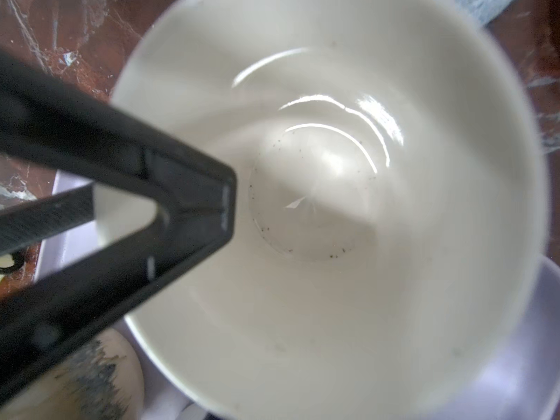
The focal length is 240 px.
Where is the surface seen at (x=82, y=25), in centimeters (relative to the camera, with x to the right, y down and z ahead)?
(-15.3, -13.4, 17.6)

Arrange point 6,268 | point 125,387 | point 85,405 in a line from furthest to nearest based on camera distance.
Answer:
point 6,268 → point 125,387 → point 85,405

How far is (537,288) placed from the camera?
0.388ft

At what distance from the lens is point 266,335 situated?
0.234 ft

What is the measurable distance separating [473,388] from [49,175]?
314 mm

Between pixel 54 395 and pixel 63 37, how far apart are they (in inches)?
9.16

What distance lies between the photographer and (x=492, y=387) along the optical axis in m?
0.126

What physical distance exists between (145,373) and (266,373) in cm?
15.3

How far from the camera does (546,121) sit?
125mm

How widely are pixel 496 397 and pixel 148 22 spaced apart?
0.298 m

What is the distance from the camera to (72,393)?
10.6 centimetres

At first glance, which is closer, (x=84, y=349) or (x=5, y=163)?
(x=84, y=349)

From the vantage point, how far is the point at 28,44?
0.186m

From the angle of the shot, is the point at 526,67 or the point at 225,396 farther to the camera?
the point at 526,67

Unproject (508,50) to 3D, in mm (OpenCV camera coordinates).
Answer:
(115, -76, 127)

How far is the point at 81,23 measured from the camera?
0.578ft

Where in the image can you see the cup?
(322,182)

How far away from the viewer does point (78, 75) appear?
0.177 m
